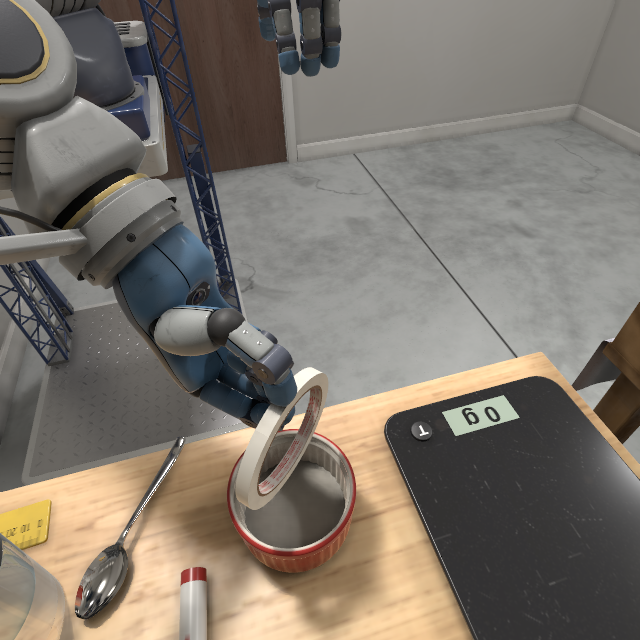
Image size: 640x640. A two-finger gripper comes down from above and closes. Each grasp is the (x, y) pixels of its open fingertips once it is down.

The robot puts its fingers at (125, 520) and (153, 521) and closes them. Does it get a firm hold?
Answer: Yes

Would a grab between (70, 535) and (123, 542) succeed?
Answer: No

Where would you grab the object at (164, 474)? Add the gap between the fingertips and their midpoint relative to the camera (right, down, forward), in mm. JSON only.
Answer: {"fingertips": [[117, 495], [158, 554]], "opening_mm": 62, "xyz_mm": [-139, 154, 327]}

